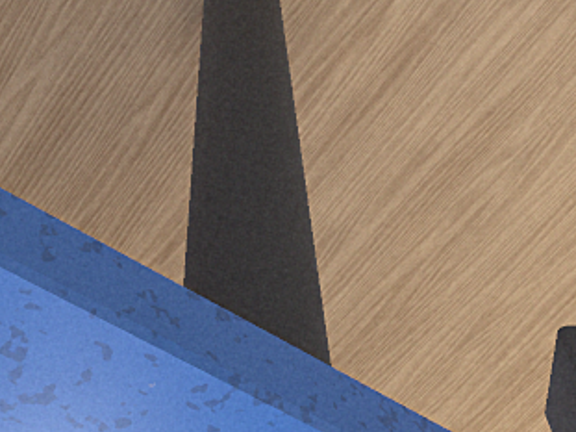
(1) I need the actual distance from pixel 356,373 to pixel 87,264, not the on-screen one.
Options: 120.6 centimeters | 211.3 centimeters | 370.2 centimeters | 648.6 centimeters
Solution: 120.6 centimeters
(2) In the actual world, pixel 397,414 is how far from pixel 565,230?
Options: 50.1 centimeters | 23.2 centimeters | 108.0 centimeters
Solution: 108.0 centimeters
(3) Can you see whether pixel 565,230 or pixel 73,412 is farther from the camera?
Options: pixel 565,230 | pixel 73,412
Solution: pixel 565,230
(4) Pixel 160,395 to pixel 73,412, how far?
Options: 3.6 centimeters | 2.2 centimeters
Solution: 2.2 centimeters
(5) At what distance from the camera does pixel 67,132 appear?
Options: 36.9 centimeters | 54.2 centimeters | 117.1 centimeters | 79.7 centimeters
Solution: 117.1 centimeters
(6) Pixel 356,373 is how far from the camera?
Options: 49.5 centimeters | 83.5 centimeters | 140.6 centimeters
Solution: 140.6 centimeters
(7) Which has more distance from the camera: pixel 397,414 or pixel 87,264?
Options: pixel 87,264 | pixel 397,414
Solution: pixel 397,414
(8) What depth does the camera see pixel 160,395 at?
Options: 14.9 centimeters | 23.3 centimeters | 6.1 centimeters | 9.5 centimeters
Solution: 23.3 centimeters
